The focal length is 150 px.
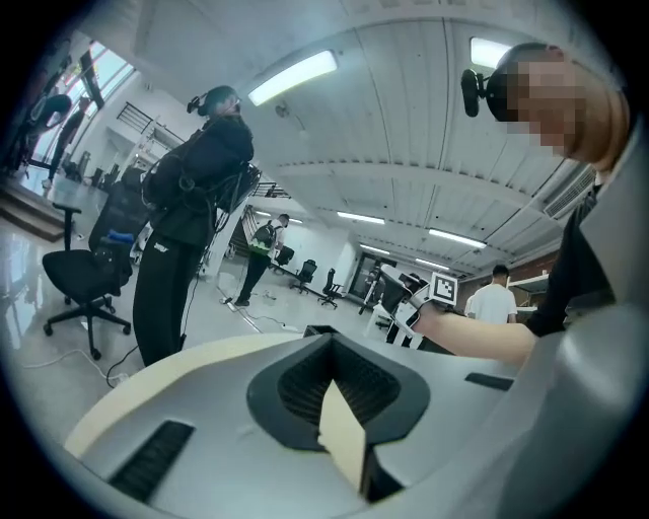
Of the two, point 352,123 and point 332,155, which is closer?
point 352,123

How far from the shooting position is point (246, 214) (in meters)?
5.851

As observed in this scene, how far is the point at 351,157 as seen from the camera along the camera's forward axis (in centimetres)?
229.8

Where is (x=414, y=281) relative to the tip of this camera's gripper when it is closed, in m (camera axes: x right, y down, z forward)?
(0.200, 0.004, 0.224)

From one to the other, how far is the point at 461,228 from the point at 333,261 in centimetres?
352.8

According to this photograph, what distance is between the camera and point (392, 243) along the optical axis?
191.02 inches

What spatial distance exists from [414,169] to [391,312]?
7.902 feet

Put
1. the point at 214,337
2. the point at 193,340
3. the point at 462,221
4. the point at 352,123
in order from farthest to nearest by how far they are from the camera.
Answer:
the point at 462,221, the point at 352,123, the point at 214,337, the point at 193,340

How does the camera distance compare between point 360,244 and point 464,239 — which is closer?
point 464,239

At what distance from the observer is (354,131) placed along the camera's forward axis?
1747mm

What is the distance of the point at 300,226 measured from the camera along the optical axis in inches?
203.06

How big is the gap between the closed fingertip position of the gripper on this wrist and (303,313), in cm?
328.1

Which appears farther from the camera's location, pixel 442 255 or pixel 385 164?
pixel 442 255

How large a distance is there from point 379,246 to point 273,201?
4.017 m

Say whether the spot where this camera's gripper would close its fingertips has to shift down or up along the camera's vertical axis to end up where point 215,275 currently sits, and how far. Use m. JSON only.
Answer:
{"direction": "down", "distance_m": 0.329}

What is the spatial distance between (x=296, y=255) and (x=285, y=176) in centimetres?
254.7

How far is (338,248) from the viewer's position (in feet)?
15.393

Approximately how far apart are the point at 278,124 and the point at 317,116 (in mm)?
760

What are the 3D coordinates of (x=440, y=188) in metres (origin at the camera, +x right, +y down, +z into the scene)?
(1.867, -1.136, 2.048)

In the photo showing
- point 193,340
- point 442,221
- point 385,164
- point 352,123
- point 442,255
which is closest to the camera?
point 193,340

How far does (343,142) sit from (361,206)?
1.946 metres

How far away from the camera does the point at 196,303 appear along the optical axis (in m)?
1.624

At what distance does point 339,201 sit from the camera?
3975 millimetres

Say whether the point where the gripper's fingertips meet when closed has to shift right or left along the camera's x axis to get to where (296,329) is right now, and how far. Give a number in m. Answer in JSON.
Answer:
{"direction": "left", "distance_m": 0.487}

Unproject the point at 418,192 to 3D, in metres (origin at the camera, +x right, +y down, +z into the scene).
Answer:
(1.660, -1.183, 2.416)

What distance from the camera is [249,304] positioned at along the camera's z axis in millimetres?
2430

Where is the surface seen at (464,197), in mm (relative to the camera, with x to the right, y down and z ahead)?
(2281, -993, 1922)
